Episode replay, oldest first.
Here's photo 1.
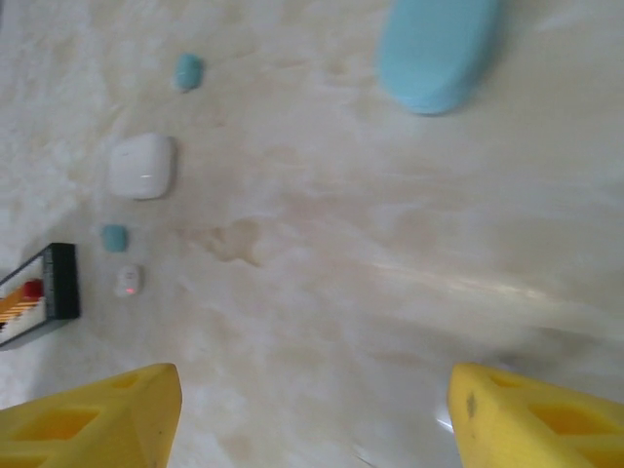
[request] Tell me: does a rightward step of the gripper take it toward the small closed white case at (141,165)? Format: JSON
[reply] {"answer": false}
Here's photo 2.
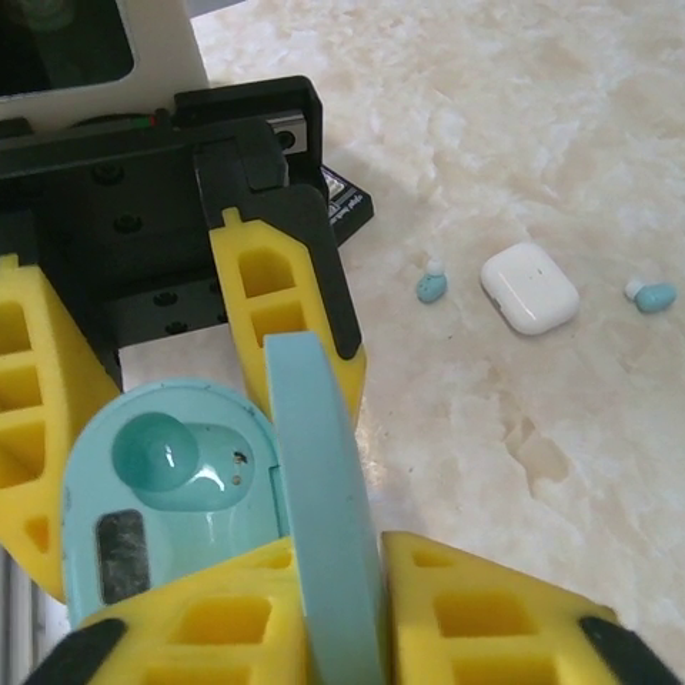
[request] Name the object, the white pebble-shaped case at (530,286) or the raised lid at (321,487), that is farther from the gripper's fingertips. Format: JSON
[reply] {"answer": "white pebble-shaped case"}
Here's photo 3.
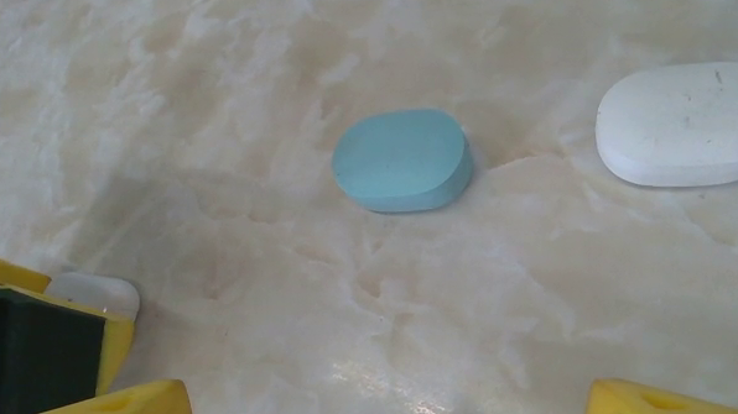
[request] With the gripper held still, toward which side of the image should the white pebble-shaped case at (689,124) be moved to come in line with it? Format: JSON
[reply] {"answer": "left"}
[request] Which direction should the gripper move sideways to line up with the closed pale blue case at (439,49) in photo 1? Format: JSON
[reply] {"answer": "right"}
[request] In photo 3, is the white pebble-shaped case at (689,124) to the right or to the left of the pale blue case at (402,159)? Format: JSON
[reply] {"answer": "right"}
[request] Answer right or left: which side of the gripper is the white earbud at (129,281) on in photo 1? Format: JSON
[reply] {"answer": "left"}
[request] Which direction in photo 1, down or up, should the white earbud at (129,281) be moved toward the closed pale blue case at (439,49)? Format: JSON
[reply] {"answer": "up"}
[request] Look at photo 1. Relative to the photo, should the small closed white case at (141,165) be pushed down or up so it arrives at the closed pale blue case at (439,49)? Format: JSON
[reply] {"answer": "up"}
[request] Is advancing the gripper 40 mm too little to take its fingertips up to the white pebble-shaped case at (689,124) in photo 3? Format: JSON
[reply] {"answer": true}
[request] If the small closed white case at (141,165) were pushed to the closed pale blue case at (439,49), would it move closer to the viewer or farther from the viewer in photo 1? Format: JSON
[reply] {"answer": "closer"}
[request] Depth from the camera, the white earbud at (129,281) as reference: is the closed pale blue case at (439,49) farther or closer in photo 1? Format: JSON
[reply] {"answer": "closer"}
